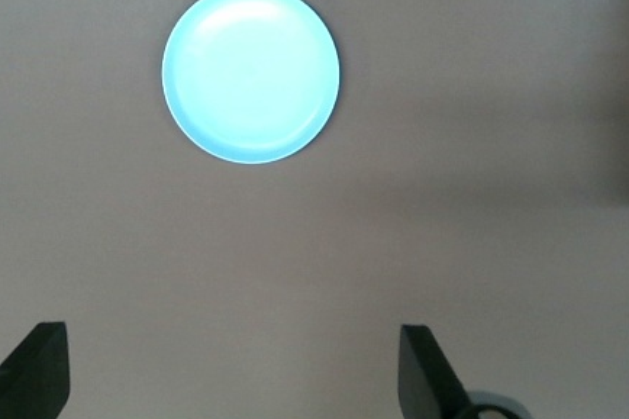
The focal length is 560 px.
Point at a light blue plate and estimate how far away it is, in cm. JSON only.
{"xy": [250, 68], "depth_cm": 59.4}
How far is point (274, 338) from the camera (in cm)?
65.6
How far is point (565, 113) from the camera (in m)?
0.576
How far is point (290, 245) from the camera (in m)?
0.633
